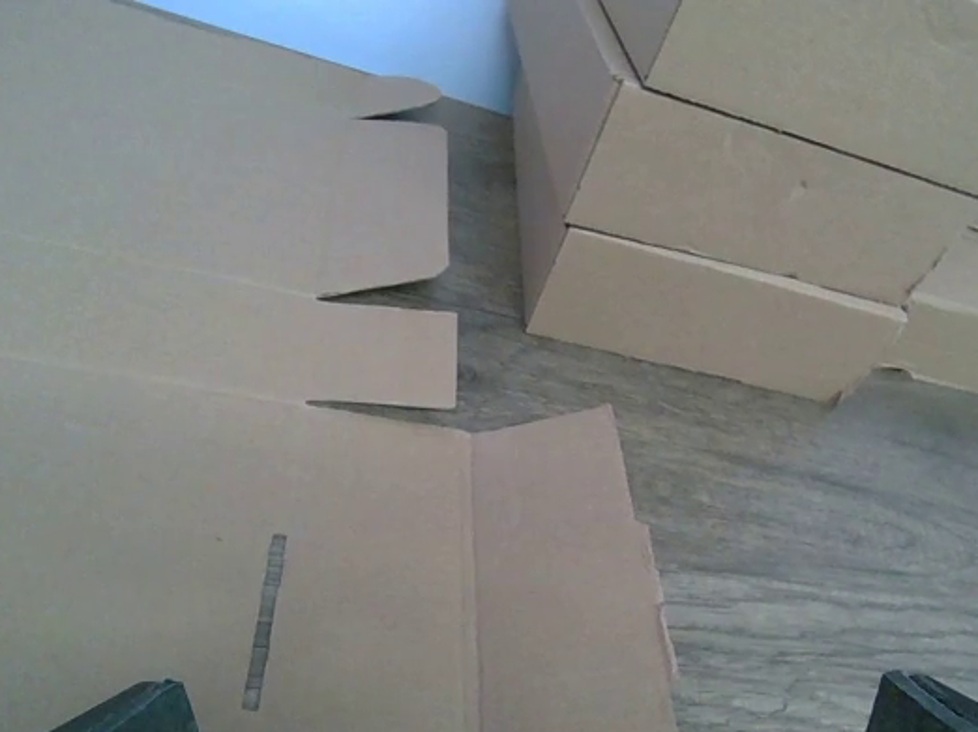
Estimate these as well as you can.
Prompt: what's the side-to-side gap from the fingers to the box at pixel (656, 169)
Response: 5.1 cm to the right.

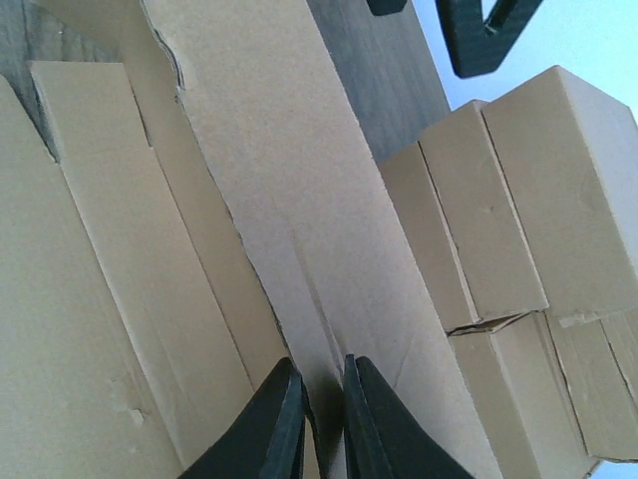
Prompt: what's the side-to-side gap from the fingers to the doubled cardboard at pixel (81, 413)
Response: 12.7 cm to the left.

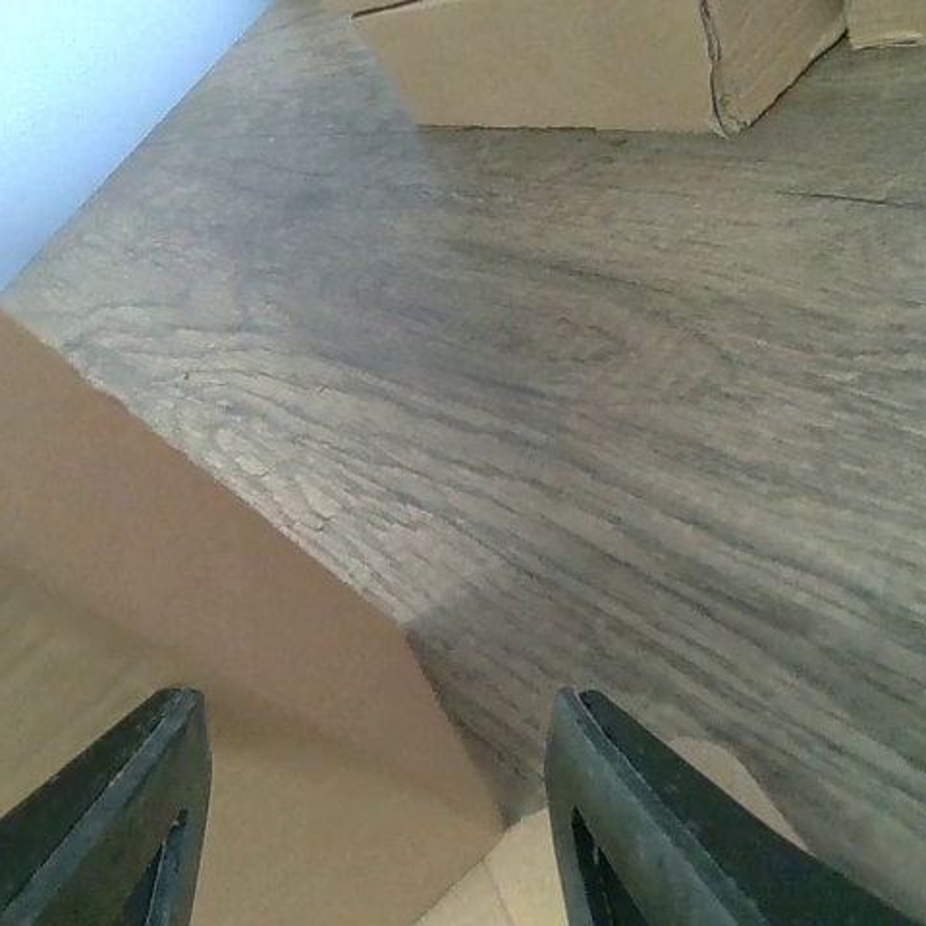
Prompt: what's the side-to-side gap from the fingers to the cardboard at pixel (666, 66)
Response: 9.6 cm to the right.

